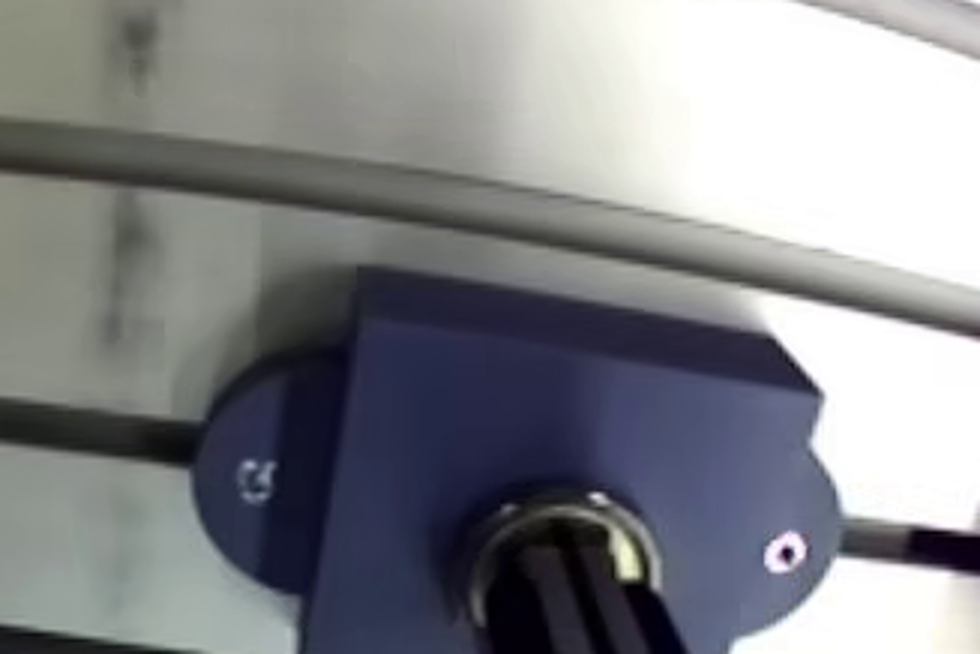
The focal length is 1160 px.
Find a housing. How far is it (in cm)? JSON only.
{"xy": [555, 448], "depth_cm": 17.5}
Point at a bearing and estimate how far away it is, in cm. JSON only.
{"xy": [558, 514], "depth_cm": 17.4}
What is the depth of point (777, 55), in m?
0.168
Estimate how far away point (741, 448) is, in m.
0.175
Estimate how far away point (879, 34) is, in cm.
16.5
